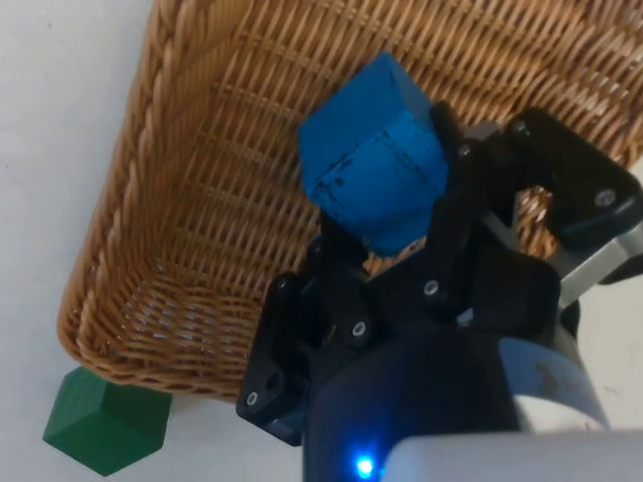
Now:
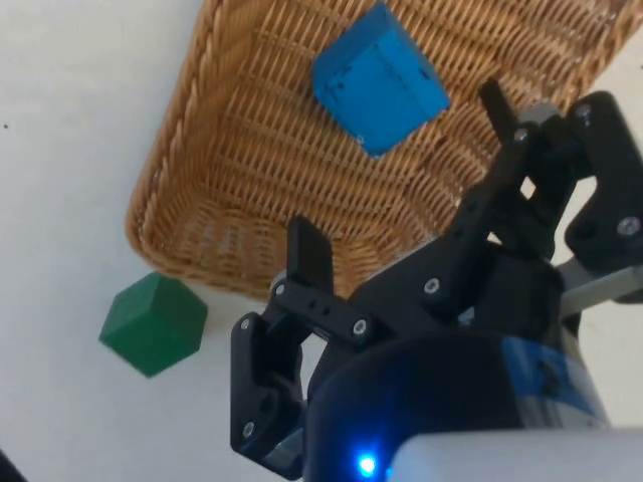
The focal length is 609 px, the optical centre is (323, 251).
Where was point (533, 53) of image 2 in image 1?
[565, 109]
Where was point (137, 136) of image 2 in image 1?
[75, 204]
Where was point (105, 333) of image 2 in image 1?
[50, 432]
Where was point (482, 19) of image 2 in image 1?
[498, 66]
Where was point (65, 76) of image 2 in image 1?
out of view
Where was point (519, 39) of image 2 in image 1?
[546, 89]
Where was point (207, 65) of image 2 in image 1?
[148, 142]
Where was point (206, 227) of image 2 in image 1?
[163, 312]
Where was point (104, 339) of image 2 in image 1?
[49, 439]
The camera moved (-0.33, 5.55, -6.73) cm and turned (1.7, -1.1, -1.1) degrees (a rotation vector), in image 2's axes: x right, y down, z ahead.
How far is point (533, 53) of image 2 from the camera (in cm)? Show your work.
Match in image 1: (565, 109)
Lens distortion: small
Corrected for the turn = (565, 109) rotated by (-1.7, 1.1, 1.1) degrees = (580, 132)
Disparity in y = 132 - 53 = 79 px
Pixels from centre = 132 - 251 = -119 px
Depth = (focal length * move down - pixels from centre * move ahead) / disparity = (609 * 5.55 - (-119) * (-6.73)) / 79 = (3379.95 - 800.87) / 79 = 2579.08 / 79 = 32.6 cm
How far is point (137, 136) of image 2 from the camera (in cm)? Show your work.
Match in image 1: (75, 204)
Lens distortion: small
Corrected for the turn = (75, 204) rotated by (-1.7, 1.1, 1.1) degrees = (90, 218)
Disparity in y = 218 - 136 = 82 px
Pixels from centre = 218 - 251 = -33 px
Depth = (focal length * move down - pixels from centre * move ahead) / disparity = (609 * 5.55 - (-33) * (-6.73)) / 82 = (3379.95 - 222.09) / 82 = 3157.86 / 82 = 38.5 cm
